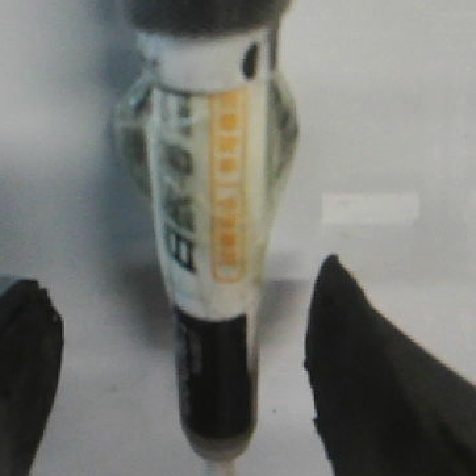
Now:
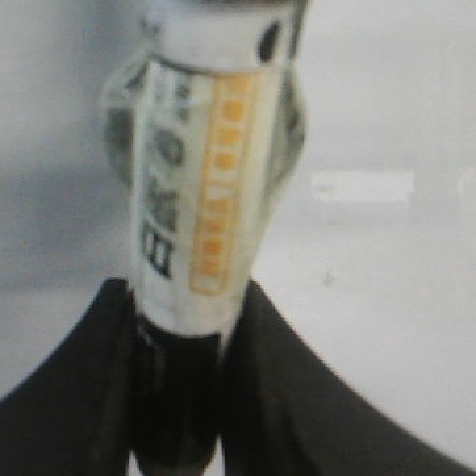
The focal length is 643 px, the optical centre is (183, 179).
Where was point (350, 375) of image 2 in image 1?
hidden
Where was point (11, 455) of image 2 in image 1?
on the gripper
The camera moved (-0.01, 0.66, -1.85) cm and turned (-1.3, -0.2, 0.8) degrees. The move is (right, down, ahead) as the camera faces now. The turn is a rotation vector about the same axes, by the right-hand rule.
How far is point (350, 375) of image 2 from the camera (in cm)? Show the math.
Match in image 1: hidden, so can't triangulate
Depth by eye ≈ 19.3 cm
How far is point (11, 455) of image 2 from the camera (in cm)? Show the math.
Match in image 1: it moves with the camera, so can't triangulate
Depth by eye ≈ 6.6 cm
